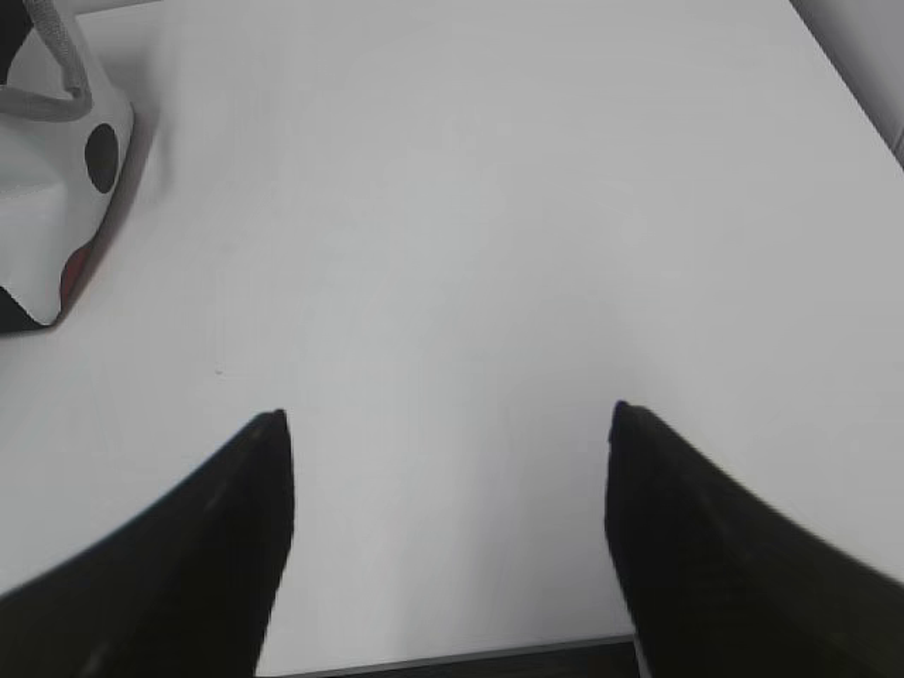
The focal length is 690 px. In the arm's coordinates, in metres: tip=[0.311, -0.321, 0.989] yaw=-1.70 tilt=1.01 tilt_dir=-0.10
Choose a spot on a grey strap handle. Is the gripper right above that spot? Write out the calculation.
Grey strap handle: pixel (17, 102)
Spot straight below the gripper: (463, 651)
Offset right in the image ≈ -0.237 m
Offset up in the image ≈ 0.267 m
Image right, in the arm's axes = (cos(yaw), sin(yaw)) = (cos(-1.70), sin(-1.70)) = (-0.129, -0.992)
Image up, in the arm's axes = (-sin(yaw), cos(yaw)) = (0.992, -0.129)
Move = offset right × image right + offset up × image up = -0.237 × (-0.129, -0.992) + 0.267 × (0.992, -0.129) = (0.295, 0.201) m
New position = tip + move = (0.311, -0.321) + (0.295, 0.201) = (0.606, -0.120) m
Length of the move = √(0.295² + 0.201²) = 0.357 m
Lined up (within 0.02 m)? 0.357 ≥ 0.02, so no
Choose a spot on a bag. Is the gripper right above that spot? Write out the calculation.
Bag: pixel (64, 116)
Spot straight below the gripper: (463, 651)
Offset right in the image ≈ -0.226 m
Offset up in the image ≈ 0.279 m
Image right, in the arm's axes = (cos(yaw), sin(yaw)) = (cos(-1.70), sin(-1.70)) = (-0.129, -0.992)
Image up, in the arm's axes = (-sin(yaw), cos(yaw)) = (0.992, -0.129)
Move = offset right × image right + offset up × image up = -0.226 × (-0.129, -0.992) + 0.279 × (0.992, -0.129) = (0.306, 0.188) m
New position = tip + move = (0.311, -0.321) + (0.306, 0.188) = (0.617, -0.133) m
Length of the move = √(0.306² + 0.188²) = 0.359 m
Lined up (within 0.02 m)? 0.359 ≥ 0.02, so no
